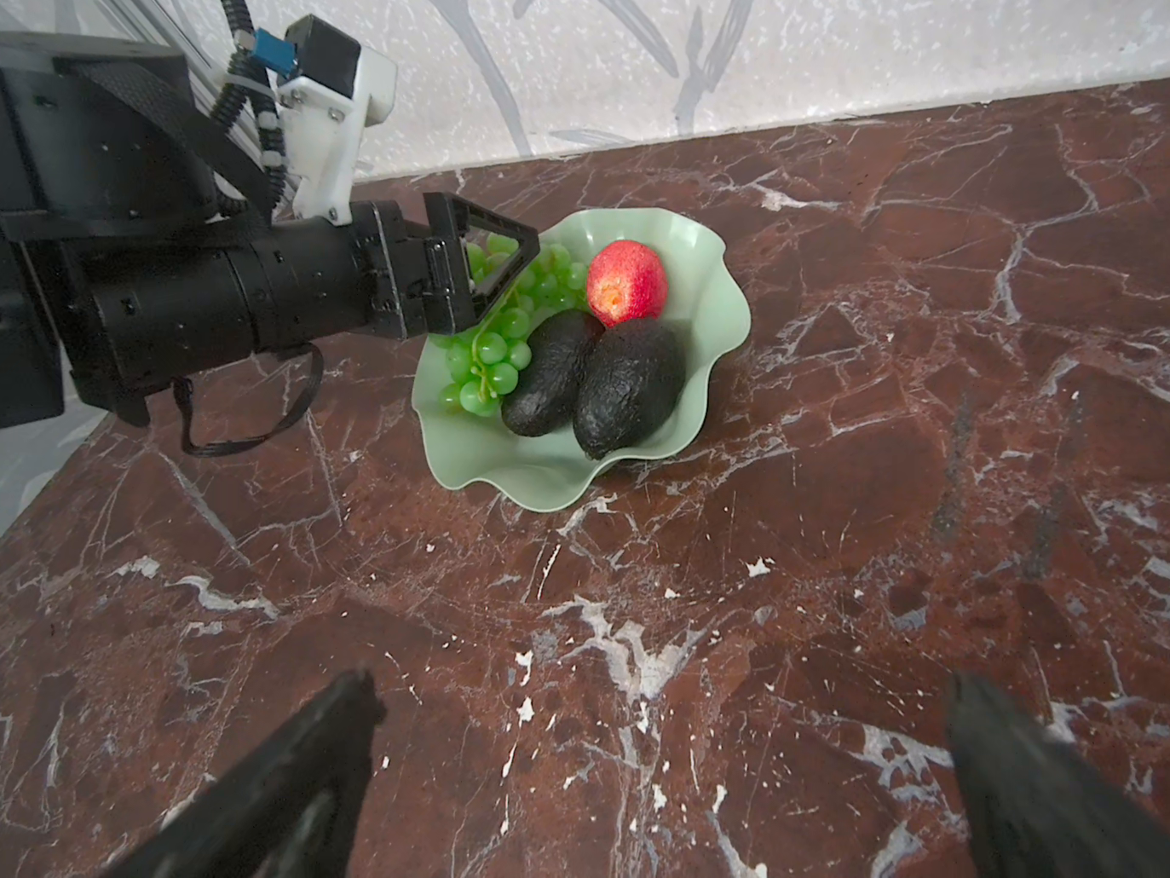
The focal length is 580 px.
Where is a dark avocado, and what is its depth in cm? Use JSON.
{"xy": [540, 403], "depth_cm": 36.9}
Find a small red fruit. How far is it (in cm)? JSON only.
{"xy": [625, 272], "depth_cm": 38.3}
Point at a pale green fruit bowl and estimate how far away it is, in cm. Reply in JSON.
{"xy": [540, 470], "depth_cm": 35.8}
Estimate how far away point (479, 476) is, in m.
0.347
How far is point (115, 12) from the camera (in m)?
0.651
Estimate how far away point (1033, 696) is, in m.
0.249
